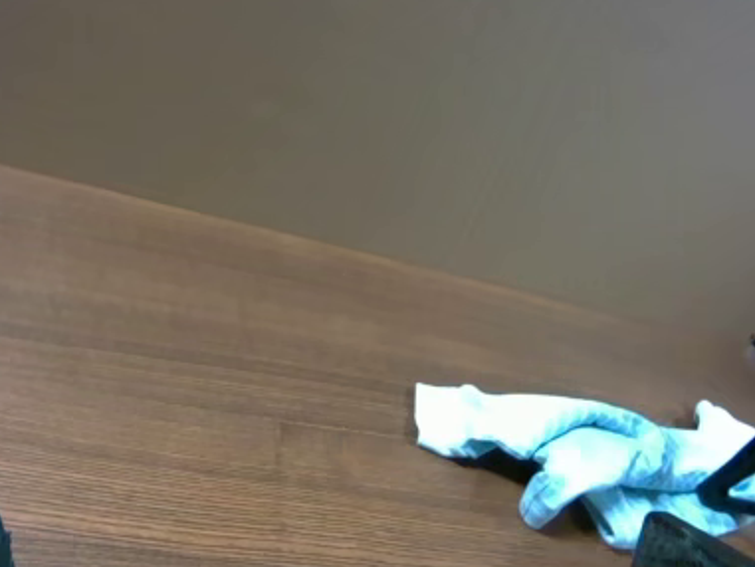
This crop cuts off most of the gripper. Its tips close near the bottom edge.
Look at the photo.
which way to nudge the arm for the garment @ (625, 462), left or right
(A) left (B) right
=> B
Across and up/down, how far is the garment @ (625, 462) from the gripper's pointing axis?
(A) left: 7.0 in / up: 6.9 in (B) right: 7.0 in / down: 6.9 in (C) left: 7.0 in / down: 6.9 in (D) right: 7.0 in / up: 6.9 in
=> B
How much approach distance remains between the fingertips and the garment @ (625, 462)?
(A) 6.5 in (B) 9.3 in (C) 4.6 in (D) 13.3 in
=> B
